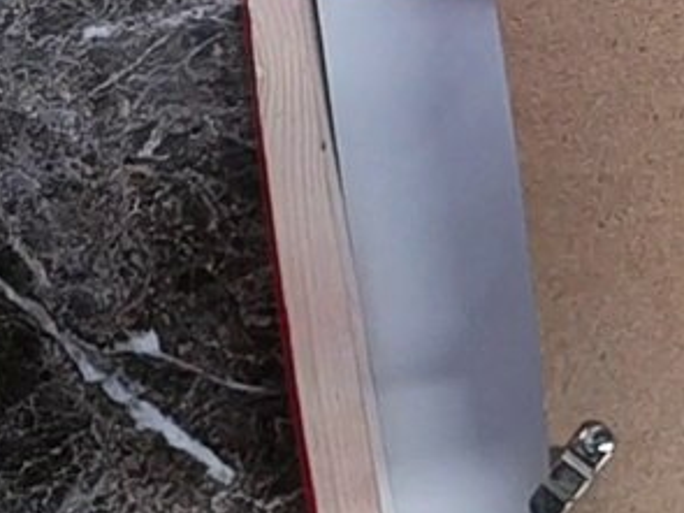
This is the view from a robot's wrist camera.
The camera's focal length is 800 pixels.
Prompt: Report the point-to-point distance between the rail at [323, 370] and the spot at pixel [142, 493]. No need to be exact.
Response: 6 cm

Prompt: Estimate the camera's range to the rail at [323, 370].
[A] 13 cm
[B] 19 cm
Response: [B] 19 cm

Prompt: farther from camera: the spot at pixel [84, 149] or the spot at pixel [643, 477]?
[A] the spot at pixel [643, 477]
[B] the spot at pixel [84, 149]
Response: [B] the spot at pixel [84, 149]

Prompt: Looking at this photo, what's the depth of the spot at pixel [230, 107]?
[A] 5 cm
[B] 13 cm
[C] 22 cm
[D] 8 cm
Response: [C] 22 cm

